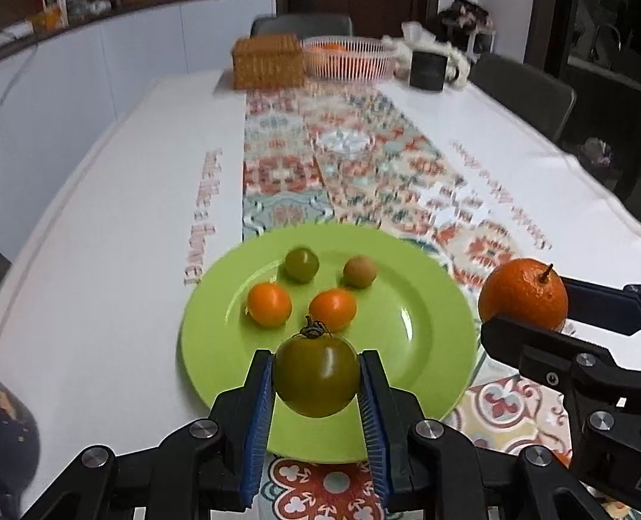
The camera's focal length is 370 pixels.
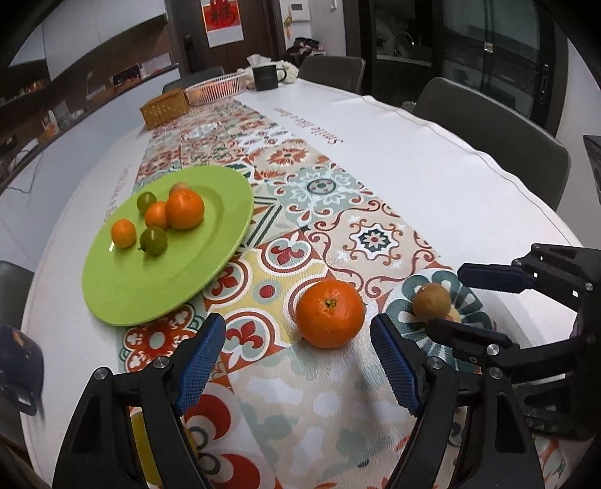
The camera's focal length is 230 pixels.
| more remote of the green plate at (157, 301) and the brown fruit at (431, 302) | green plate |
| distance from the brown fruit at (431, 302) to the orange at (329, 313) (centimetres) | 7 |
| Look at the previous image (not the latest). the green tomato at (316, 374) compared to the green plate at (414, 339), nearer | green tomato |
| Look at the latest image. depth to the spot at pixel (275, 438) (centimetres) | 10 |
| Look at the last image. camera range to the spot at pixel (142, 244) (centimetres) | 18 |
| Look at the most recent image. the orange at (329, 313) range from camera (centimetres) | 12 |
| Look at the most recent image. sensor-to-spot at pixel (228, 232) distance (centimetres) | 19 |
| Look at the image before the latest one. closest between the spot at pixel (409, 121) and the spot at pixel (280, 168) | spot at pixel (280, 168) |
